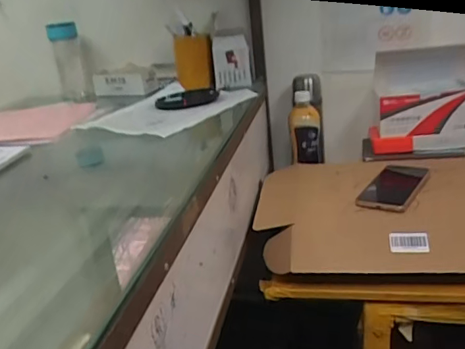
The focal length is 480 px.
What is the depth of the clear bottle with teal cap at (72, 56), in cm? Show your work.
Edge pixels: (59, 22), (79, 101)
Physical size ≈ 18.6 cm
Size in pixels = √((79 - 59)² + (101 - 22)²) = 81 px
Distance = focal length × physical size / size in pixels = 480 × 18.6 / 81 = 110.2 cm
